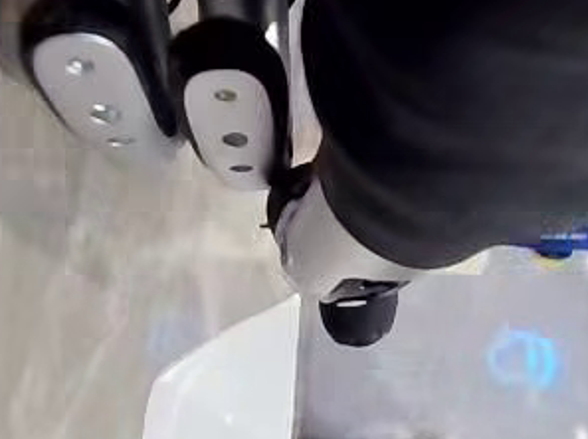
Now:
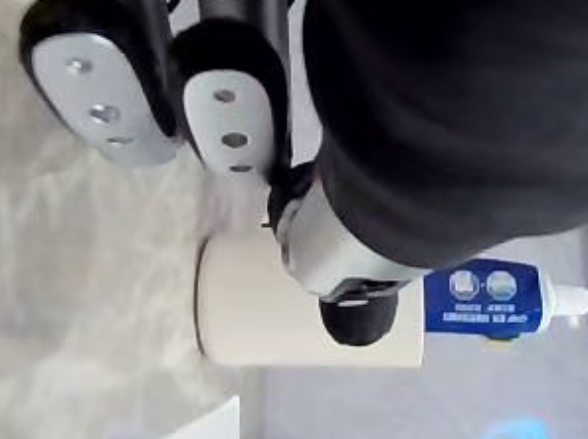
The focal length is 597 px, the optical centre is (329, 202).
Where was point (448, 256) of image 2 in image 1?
on the gripper
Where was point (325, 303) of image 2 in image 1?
on the gripper
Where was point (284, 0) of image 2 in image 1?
on the gripper
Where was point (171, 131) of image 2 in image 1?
on the gripper
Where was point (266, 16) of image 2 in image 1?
on the gripper
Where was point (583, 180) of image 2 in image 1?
on the gripper
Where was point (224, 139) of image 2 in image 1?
on the gripper
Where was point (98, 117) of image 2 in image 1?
on the gripper
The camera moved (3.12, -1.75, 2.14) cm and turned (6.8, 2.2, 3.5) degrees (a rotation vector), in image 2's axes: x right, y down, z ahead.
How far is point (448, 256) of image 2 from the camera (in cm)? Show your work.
Same point in image 1: it moves with the camera, so can't triangulate
Depth by eye ≈ 7.6 cm
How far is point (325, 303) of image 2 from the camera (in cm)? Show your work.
Same point in image 1: it moves with the camera, so can't triangulate
Depth by eye ≈ 11.2 cm
